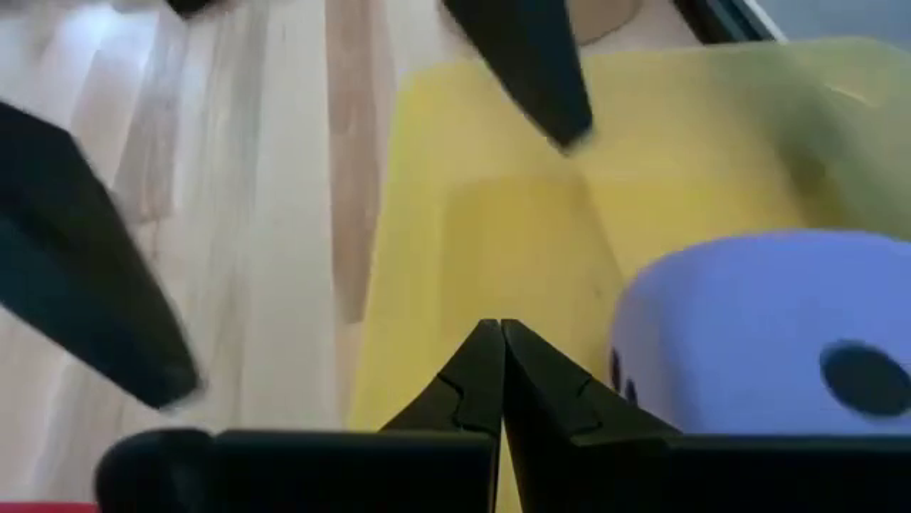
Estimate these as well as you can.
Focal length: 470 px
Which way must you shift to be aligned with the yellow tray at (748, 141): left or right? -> right
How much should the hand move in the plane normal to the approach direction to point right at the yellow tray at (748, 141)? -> 13.4 cm to the right; 2.9 cm up
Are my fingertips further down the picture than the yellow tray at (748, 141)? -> yes
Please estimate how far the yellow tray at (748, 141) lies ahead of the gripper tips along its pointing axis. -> ~14.0 cm
